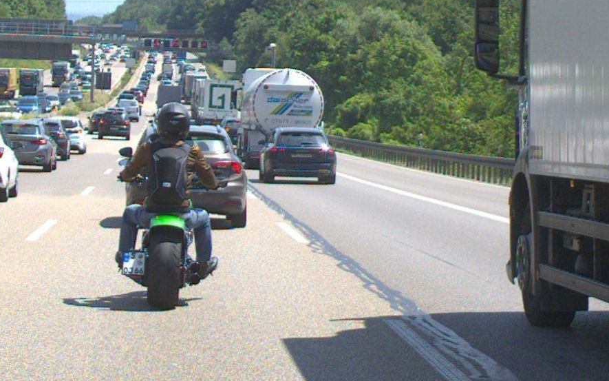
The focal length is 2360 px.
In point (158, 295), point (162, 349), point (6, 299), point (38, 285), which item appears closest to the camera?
point (162, 349)

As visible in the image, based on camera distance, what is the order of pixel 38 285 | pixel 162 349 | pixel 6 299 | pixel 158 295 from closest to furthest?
pixel 162 349, pixel 158 295, pixel 6 299, pixel 38 285

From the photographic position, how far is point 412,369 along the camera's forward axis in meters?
14.8

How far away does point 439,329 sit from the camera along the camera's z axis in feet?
57.3

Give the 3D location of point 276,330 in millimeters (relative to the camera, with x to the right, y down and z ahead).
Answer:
(-204, 1030, 17475)

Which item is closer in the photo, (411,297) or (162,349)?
(162,349)

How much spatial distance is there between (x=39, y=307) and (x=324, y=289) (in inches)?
140

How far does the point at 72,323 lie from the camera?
17819 mm

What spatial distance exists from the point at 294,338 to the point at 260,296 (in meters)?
4.04

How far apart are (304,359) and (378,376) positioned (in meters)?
0.99

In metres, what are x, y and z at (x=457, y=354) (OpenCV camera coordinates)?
(1.02, 1.08, 15.78)

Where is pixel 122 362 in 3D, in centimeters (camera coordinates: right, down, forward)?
(-116, 109, 1505)

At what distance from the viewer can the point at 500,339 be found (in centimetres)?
1699

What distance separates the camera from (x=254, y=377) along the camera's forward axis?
14206mm

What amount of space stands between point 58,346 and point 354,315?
361 centimetres

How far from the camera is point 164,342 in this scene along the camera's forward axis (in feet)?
54.3

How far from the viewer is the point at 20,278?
2280cm

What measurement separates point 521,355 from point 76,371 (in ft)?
10.4

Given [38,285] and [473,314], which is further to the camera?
[38,285]

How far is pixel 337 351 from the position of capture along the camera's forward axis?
52.3 feet

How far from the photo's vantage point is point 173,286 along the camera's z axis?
18.2 meters

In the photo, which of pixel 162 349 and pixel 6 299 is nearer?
pixel 162 349

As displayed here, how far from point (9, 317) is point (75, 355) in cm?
303
